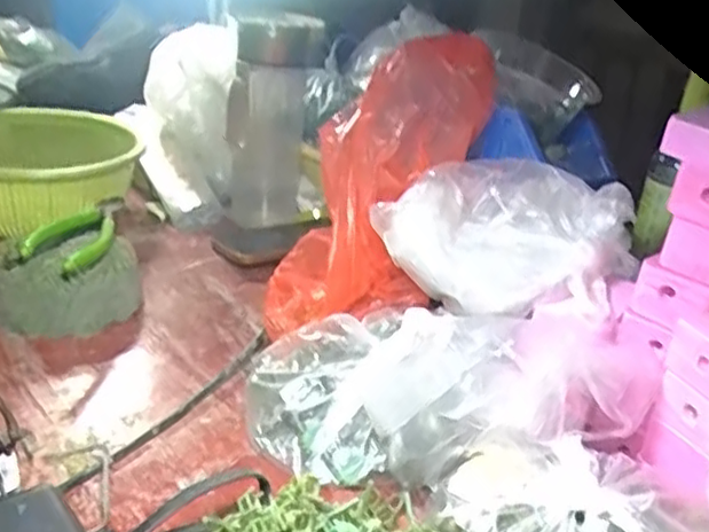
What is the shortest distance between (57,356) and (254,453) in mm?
170

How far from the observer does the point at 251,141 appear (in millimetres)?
748

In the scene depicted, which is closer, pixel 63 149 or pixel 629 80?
pixel 63 149

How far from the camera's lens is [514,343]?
389 mm

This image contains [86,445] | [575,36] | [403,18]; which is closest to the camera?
[86,445]

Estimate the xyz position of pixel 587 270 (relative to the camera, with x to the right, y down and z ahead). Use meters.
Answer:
(0.139, 0.002, 0.451)

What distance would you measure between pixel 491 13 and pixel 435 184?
3.545 feet

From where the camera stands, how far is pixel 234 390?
49.3cm

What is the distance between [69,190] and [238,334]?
20.1 centimetres

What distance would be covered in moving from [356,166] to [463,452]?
214mm

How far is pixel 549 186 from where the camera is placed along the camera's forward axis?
514 millimetres

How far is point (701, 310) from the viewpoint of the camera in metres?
0.415

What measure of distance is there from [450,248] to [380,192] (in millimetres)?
82

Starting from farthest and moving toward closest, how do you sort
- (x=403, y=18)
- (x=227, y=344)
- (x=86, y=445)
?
(x=403, y=18) → (x=227, y=344) → (x=86, y=445)

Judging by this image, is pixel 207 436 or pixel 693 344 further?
pixel 207 436

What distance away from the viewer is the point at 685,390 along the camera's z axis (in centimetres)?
38.9

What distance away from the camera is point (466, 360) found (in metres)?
0.378

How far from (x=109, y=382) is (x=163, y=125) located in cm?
40.7

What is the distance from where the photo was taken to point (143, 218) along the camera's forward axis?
2.581 ft

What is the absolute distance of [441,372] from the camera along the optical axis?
374mm

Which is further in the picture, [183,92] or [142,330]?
[183,92]

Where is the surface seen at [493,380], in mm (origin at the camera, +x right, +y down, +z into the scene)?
(70, 58, 385)

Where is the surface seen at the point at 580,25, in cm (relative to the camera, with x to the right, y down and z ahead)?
(44.0, -46.8, 147.6)
